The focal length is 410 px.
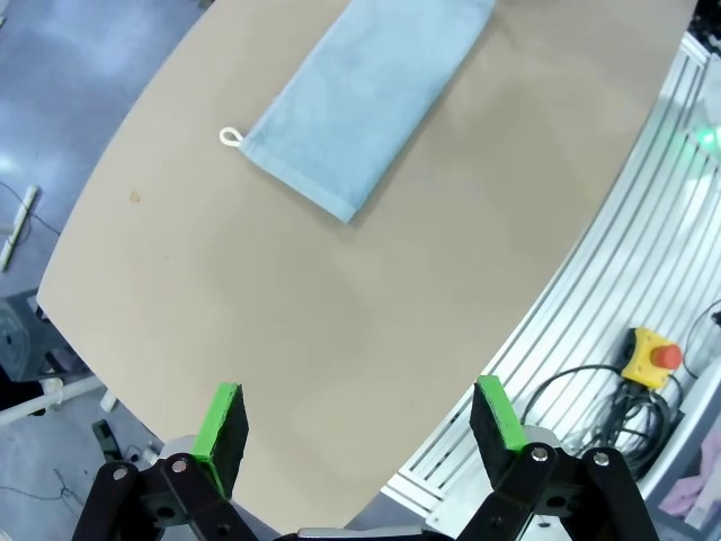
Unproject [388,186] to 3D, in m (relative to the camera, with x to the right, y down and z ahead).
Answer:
(0.033, -0.105, 0.462)

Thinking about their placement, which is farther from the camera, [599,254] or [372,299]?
[599,254]

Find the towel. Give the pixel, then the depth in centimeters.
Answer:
(361, 103), 46.2 centimeters

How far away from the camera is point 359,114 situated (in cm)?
46.2

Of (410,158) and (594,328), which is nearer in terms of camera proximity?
(410,158)

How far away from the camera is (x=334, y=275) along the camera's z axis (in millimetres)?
472

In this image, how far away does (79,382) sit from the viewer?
1167mm

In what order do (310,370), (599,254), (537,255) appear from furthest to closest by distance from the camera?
(599,254) > (310,370) > (537,255)

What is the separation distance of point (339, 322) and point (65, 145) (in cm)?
182.3

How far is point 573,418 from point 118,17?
2.31 meters

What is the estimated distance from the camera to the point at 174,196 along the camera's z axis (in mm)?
493

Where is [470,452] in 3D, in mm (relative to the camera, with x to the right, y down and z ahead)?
(177, 279, 597)

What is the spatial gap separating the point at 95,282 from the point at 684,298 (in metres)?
0.95

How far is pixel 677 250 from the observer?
0.55 m

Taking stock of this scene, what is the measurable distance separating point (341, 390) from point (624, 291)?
0.47m

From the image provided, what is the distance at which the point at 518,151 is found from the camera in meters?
0.44

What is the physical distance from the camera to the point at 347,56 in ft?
1.51

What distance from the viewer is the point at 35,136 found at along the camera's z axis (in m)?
1.52

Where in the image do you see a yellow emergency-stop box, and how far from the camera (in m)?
(651, 357), 0.495 m
